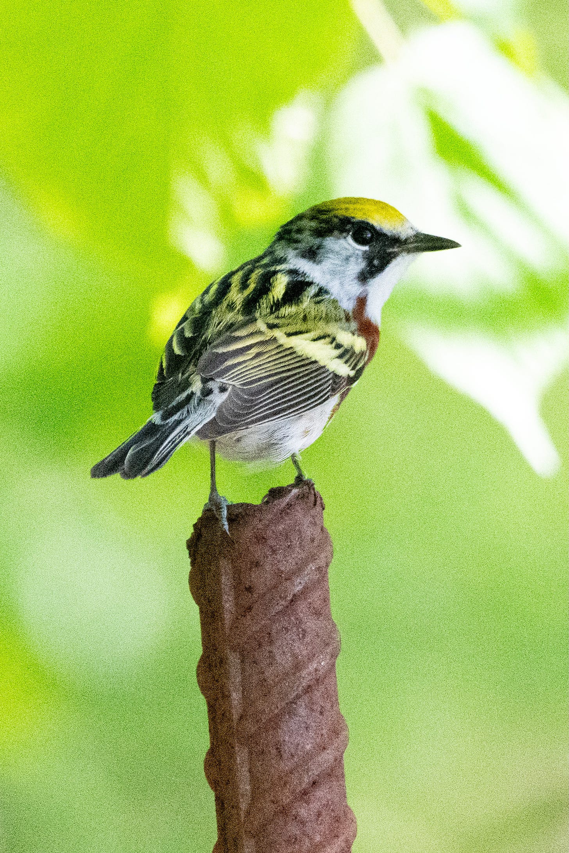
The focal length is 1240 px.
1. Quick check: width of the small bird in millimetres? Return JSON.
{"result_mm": 46}
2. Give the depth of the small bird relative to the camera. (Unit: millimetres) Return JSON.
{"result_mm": 317}
